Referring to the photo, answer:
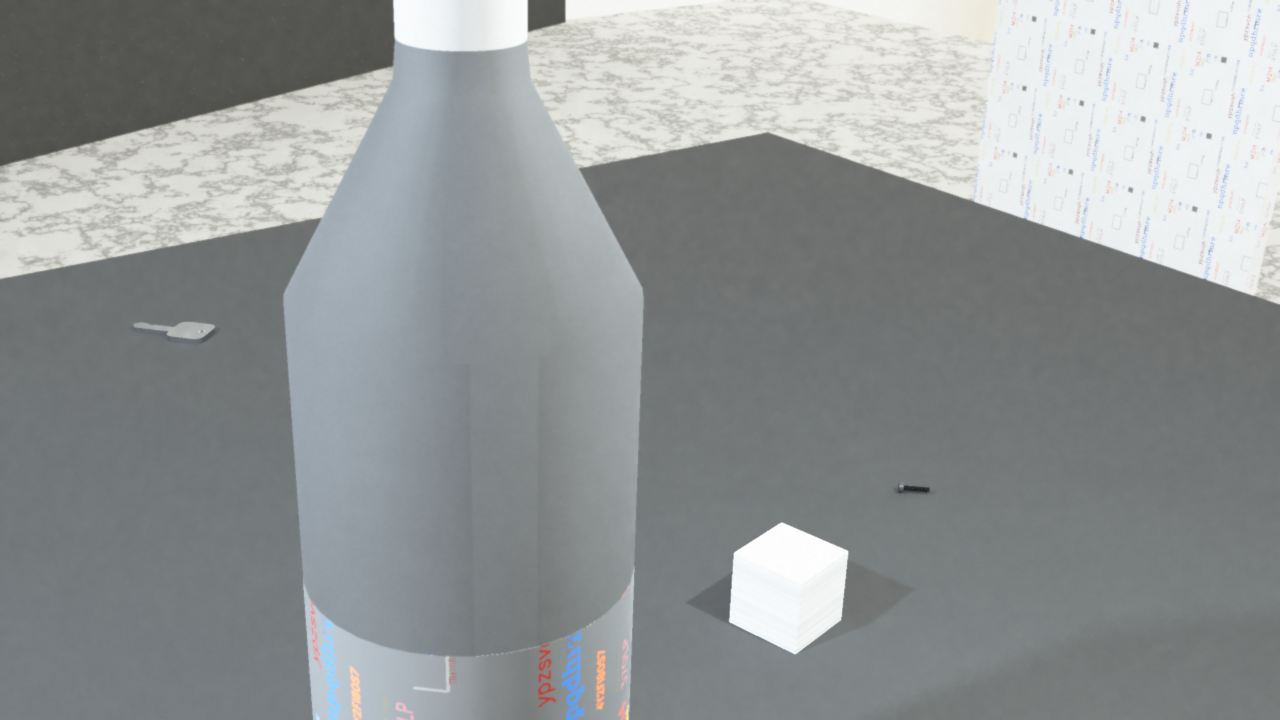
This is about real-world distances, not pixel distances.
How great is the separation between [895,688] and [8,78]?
12.652 feet

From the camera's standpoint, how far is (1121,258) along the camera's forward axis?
1.096m

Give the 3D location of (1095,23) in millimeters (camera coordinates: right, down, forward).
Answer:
(681, -503, 2194)

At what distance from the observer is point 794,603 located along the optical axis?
615 mm

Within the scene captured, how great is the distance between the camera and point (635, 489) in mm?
380

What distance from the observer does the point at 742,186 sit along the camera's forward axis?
48.40 inches

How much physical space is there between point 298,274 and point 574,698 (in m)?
0.127

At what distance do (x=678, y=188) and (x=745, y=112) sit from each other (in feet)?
11.769

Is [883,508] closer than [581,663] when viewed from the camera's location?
No

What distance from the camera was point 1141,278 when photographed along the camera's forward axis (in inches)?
41.64

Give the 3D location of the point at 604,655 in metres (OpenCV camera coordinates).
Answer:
(-0.009, 0.076, 0.378)

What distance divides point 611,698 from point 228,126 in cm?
425.1

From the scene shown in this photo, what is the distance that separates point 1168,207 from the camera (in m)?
2.169

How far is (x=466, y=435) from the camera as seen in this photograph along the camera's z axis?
33.0cm

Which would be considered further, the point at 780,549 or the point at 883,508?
the point at 883,508

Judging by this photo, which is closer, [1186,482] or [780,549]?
[780,549]

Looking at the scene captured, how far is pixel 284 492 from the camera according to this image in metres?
0.735
